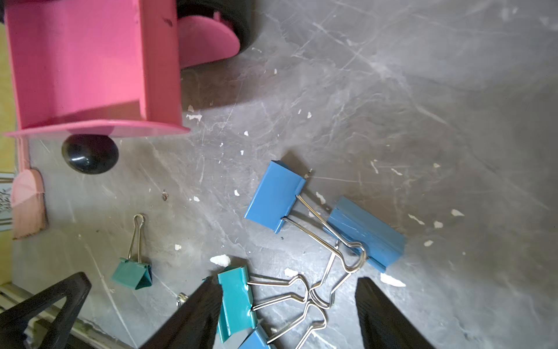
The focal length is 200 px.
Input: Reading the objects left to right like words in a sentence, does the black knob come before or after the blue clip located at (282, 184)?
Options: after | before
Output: before
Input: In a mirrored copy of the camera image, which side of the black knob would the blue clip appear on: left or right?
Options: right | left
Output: left
